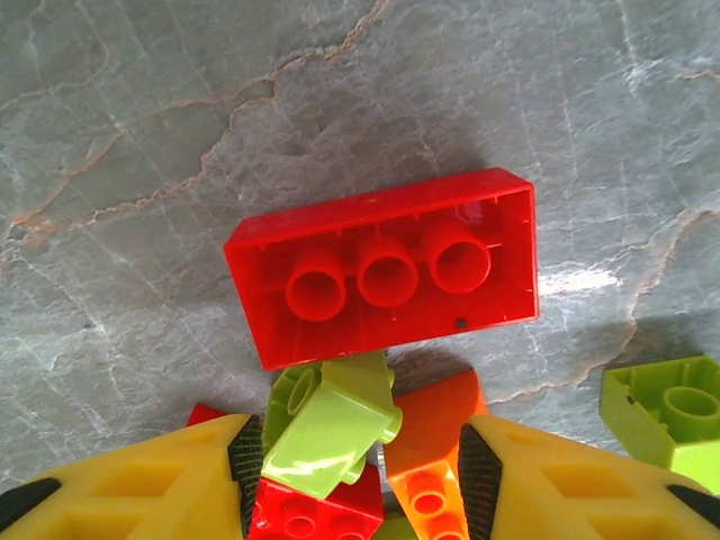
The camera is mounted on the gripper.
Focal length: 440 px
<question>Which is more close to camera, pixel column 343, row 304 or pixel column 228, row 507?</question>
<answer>pixel column 228, row 507</answer>
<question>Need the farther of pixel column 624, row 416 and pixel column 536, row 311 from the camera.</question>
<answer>pixel column 624, row 416</answer>
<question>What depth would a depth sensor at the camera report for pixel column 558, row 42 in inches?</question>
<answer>~3.9 inches</answer>
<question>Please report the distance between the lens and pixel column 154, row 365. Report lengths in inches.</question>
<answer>~5.0 inches</answer>
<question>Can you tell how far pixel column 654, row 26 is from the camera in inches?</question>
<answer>~3.9 inches</answer>
